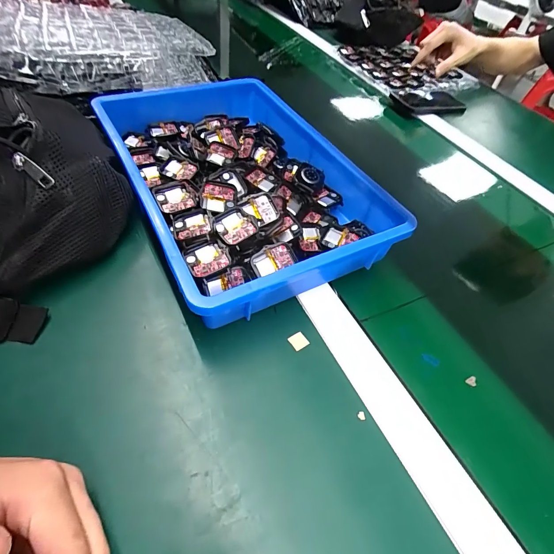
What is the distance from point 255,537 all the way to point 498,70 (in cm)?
114.2

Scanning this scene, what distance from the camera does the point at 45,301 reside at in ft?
1.017

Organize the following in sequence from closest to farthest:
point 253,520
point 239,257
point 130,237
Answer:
1. point 253,520
2. point 239,257
3. point 130,237

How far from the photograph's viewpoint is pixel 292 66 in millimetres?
1225

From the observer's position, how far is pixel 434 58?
29.59 inches

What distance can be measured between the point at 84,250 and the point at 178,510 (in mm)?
242

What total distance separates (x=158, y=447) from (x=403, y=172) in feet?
6.304

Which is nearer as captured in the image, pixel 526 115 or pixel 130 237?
pixel 130 237

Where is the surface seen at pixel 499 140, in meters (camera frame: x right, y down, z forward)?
(0.495, -0.304, 0.758)

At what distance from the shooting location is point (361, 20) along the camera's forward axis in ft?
2.976

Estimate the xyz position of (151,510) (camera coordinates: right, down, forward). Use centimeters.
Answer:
(-8.6, 15.9, 23.3)

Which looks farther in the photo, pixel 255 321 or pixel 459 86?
pixel 459 86

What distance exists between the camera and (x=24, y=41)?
1.356 ft

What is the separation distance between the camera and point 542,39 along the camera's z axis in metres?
0.825

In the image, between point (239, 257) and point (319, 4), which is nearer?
point (239, 257)

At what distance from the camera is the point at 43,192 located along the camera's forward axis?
303 millimetres

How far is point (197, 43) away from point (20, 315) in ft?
1.494

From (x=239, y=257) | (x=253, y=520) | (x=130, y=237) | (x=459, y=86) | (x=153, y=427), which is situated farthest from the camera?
(x=459, y=86)

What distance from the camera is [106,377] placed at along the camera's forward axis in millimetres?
284

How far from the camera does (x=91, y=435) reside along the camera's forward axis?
0.254m

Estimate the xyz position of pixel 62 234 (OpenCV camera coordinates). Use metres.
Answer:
(-0.200, -0.039, 0.317)

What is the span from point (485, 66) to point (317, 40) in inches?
17.54

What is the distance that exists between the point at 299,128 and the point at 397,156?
1.489 metres
